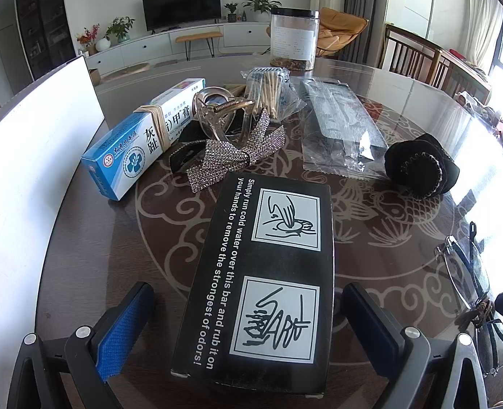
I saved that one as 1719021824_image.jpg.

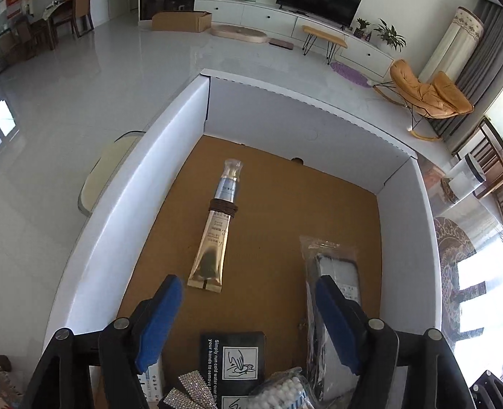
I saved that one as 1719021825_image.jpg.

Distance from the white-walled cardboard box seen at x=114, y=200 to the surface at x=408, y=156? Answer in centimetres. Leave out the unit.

33.3

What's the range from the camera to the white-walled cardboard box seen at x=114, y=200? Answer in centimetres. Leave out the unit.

13.5

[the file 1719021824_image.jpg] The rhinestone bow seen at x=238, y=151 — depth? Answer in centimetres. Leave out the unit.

14.7

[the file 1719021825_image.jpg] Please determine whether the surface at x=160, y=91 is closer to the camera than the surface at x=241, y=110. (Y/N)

N.

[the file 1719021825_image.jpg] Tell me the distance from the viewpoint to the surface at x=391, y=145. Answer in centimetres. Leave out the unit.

24.3

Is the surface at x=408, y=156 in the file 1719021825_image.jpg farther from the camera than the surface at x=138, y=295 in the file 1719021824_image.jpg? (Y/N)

Y.

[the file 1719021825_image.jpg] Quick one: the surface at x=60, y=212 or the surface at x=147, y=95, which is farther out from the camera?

surface at x=147, y=95

